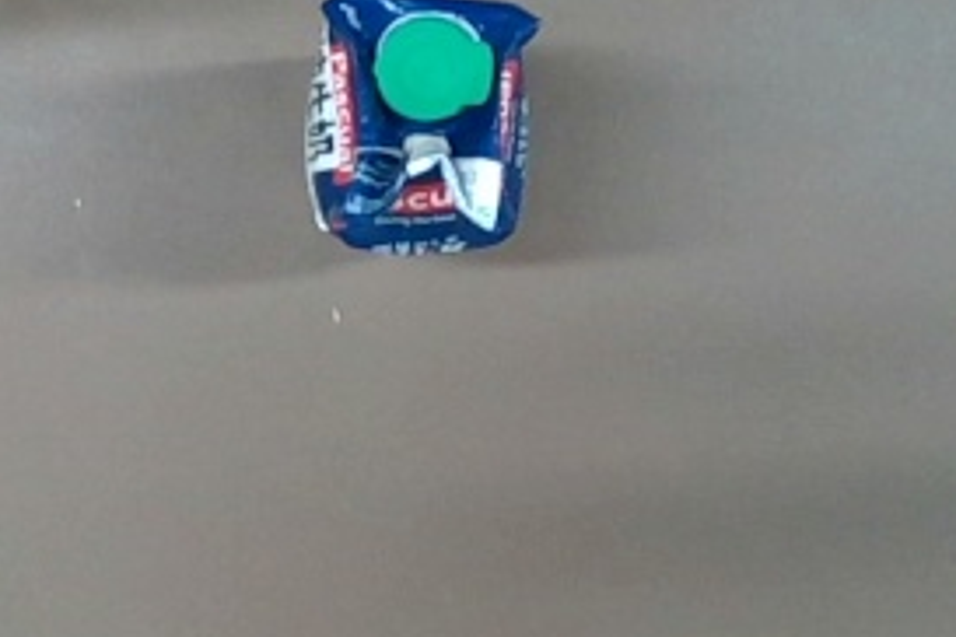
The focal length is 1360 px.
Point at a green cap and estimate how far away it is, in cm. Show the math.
Pixel: (435, 64)
Endpoints: (372, 68), (492, 68)
Size in the image = 492 - 372 = 120 px
True size ≈ 3.6 cm
Distance = focal length * true size / size in the image = 1360 * 3.6 / 120 = 40.8 cm
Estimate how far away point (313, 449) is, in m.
0.620
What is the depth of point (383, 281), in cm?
61.0
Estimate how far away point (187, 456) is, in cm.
62.2
